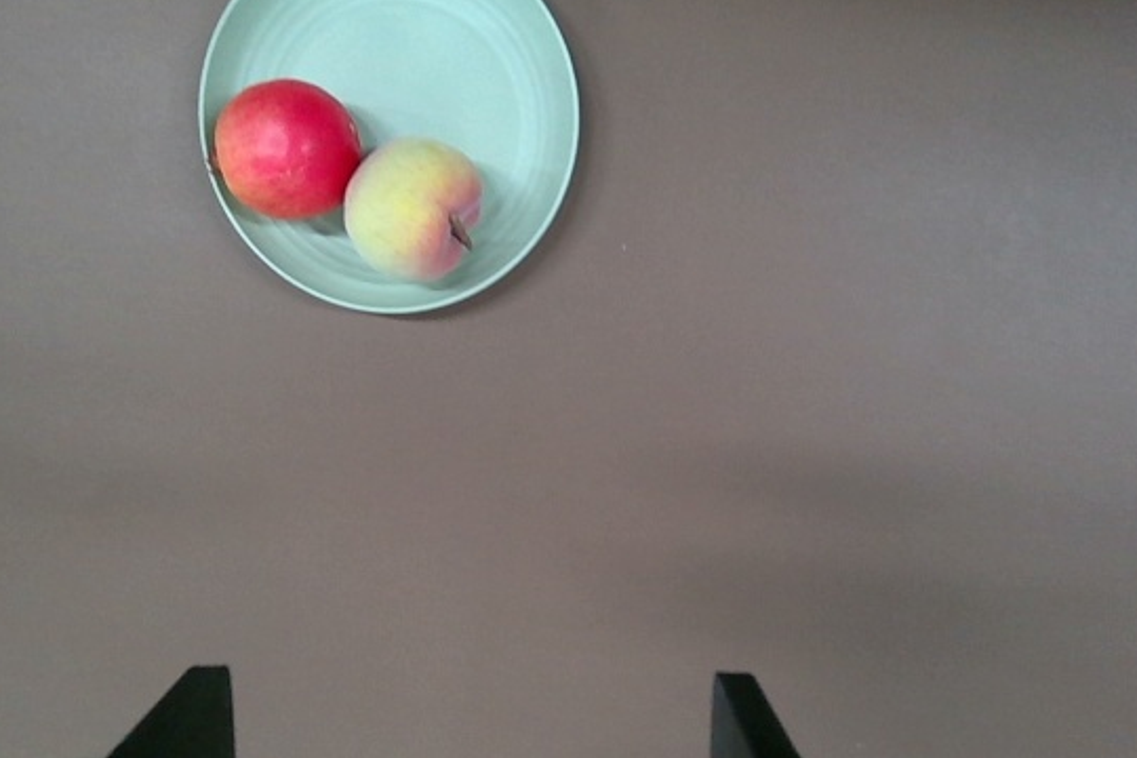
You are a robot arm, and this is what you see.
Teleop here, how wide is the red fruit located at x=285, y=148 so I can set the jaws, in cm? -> 7.7
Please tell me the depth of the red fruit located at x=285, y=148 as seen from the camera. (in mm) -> 440
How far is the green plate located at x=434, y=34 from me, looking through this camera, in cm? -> 49.2
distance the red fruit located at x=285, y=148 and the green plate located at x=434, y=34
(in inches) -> 4.9
